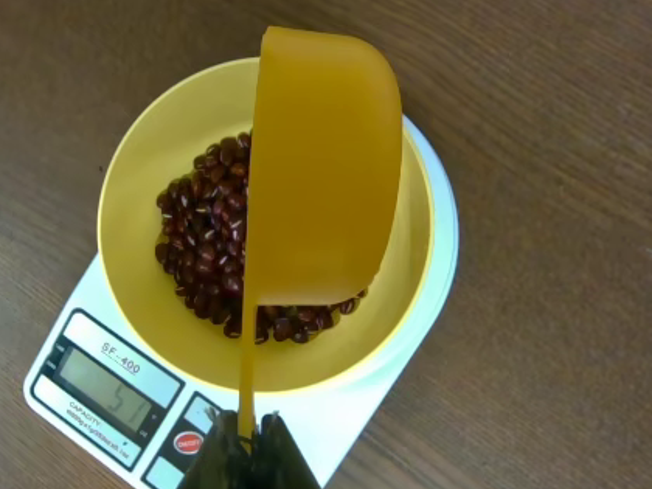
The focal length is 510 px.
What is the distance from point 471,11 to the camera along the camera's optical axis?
269 mm

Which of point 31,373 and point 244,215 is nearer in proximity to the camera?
point 244,215

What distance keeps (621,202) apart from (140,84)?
25.1cm

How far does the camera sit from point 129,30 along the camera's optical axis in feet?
0.89

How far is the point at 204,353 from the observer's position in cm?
18.8

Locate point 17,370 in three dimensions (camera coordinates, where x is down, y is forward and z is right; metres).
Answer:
(0.070, 0.255, -0.170)

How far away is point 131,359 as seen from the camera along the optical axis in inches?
9.19

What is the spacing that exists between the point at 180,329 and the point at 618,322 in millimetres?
203

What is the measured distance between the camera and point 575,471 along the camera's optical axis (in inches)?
9.81

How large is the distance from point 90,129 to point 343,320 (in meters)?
0.18

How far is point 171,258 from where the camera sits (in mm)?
208

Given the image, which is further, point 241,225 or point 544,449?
point 544,449

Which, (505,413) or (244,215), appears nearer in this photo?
(244,215)

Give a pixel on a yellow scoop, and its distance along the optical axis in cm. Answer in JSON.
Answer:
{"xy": [325, 160], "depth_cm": 9.6}

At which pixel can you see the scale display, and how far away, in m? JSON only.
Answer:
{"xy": [109, 382], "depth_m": 0.235}

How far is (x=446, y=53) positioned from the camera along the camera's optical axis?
26.7cm

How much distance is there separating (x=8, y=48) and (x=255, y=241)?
27.2 centimetres

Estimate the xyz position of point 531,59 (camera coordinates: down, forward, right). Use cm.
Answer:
(-9.1, 26.7, 10.0)

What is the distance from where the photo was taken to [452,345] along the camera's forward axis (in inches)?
10.02
